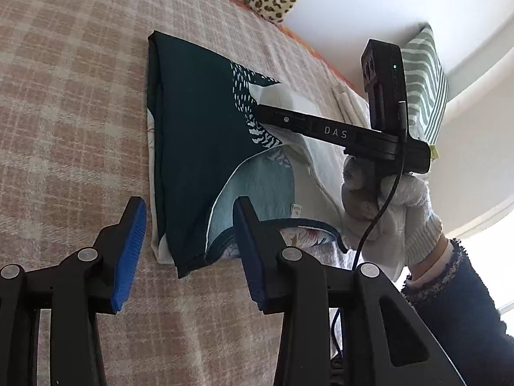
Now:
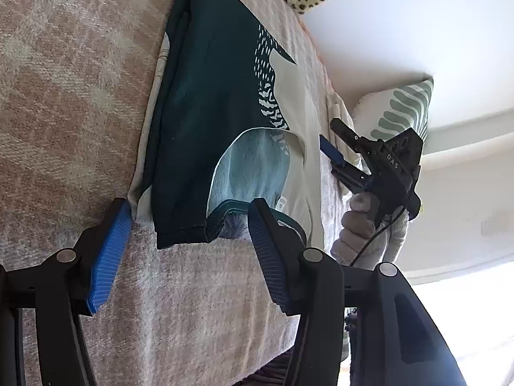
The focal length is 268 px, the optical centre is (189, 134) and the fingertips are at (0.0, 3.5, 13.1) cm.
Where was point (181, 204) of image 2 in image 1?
[187, 241]
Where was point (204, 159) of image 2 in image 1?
[203, 201]
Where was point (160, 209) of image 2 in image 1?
[174, 249]
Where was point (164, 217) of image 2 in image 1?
[177, 253]
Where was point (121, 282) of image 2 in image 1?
[163, 310]
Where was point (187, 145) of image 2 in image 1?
[186, 195]
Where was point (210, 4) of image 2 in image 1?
[178, 66]
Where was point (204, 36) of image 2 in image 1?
[180, 98]
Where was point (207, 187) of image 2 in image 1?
[206, 223]
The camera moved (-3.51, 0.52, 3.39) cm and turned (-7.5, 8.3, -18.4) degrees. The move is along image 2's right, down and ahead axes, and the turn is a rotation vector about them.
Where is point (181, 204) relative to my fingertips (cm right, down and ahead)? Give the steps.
In image 1: (187, 241)
Lens distortion: small
Without the rotation = (187, 241) rotated by (7.5, -8.3, 18.4) degrees = (122, 192)
Disparity in x = 122 − 181 = -59 px
Pixels from centre = 122 − 189 = -67 px
Depth = (focal length × move right − pixels from centre × move ahead) ÷ disparity = (268 × (-3.51) − (-67) × 3.39) ÷ (-59) = (-940.68 − (-227.13)) ÷ (-59) = -713.55 ÷ (-59) = 12.1 cm
Right of the camera = (x − centre x) × depth ÷ focal length = (181 − 189) × 12.1 ÷ 268 = -0.4 cm
Down from the camera = (y − centre y) × depth ÷ focal length = (204 − 134) × 12.1 ÷ 268 = 3.2 cm
From the fingertips = (right, down, depth) − fingertips = (-0.4, 3.2, 12.1) − (0.0, 3.5, 13.1) = (-0.4, -0.3, -1.0) cm
Between the fingers? yes
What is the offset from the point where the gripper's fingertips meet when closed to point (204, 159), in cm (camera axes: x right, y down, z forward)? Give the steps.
In image 1: (203, 201)
Lens distortion: small
Without the rotation = (203, 201) rotated by (7.5, -8.3, 18.4) degrees = (149, 160)
Disparity in x = 149 − 204 = -55 px
Pixels from centre = 149 − 189 = -40 px
Depth = (focal length × move right − pixels from centre × move ahead) ÷ disparity = (268 × (-3.51) − (-40) × 3.39) ÷ (-55) = (-940.68 − (-135.6)) ÷ (-55) = -805.08 ÷ (-55) = 14.6 cm
Right of the camera = (x − centre x) × depth ÷ focal length = (204 − 189) × 14.6 ÷ 268 = 0.8 cm
Down from the camera = (y − centre y) × depth ÷ focal length = (159 − 134) × 14.6 ÷ 268 = 1.4 cm
From the fingertips = (right, down, depth) − fingertips = (0.8, 1.4, 14.6) − (0.0, 3.5, 13.1) = (0.8, -2.1, 1.5) cm
Between the fingers? no
